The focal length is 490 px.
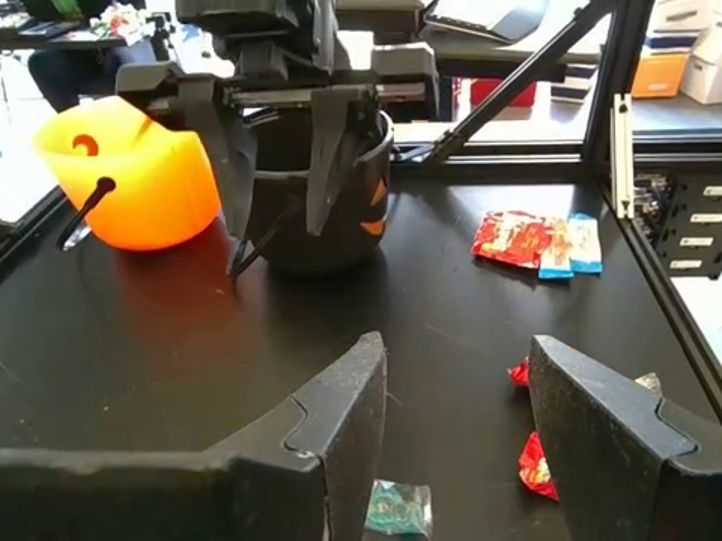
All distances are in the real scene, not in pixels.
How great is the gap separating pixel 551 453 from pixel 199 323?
0.443 m

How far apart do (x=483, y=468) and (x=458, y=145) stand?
0.439 m

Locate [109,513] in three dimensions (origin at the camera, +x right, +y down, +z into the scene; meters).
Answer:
(-0.019, 0.018, 0.038)

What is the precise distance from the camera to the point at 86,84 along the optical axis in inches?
92.51

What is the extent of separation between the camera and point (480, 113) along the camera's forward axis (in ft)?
2.033

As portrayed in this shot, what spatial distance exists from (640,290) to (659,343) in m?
0.071

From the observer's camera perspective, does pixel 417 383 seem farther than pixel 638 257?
No

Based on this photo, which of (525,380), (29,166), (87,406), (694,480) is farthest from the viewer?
(29,166)

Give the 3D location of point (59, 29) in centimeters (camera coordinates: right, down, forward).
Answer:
(-106.7, -85.8, 181.1)

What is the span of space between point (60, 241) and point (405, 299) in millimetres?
362

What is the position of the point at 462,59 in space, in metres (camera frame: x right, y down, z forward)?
(0.191, -0.395, 0.900)

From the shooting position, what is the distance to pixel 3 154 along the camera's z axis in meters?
2.846

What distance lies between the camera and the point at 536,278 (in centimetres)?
48.8

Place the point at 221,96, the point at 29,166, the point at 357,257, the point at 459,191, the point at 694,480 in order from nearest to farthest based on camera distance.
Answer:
the point at 694,480 → the point at 221,96 → the point at 357,257 → the point at 459,191 → the point at 29,166

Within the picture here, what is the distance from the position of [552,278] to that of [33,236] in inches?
24.34

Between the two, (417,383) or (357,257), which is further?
(357,257)

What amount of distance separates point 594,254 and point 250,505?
1.688 ft

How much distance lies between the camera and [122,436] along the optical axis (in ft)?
1.295

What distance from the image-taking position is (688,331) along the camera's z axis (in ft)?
1.363

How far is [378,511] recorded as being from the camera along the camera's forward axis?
32.2 centimetres

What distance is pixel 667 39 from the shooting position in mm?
2616

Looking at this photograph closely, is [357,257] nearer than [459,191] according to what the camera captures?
Yes

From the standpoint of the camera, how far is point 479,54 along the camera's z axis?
0.886 meters
